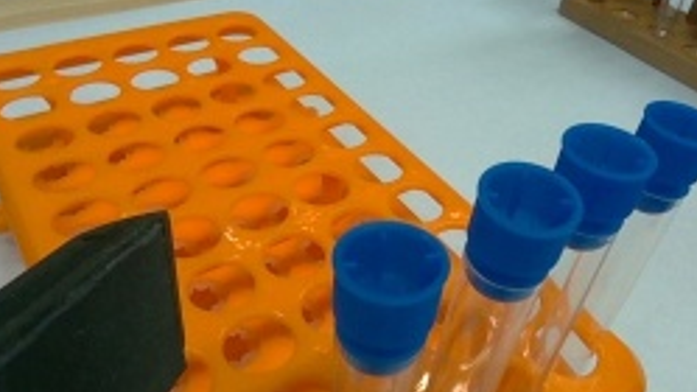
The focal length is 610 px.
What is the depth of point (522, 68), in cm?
38.0
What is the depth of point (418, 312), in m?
0.080
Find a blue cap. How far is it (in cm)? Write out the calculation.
Position in the image: (387, 256)
Edge pixels: (391, 222), (391, 371)
Apparent size = 371 - 222 = 149 px
Real size: about 2.1 cm
Depth = focal length * real size / apparent size = 610 * 2.1 / 149 = 8.6 cm
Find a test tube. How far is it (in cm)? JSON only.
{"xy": [524, 219], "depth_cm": 9.7}
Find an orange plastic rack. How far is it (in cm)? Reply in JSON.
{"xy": [177, 119], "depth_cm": 22.5}
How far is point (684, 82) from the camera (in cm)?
38.8
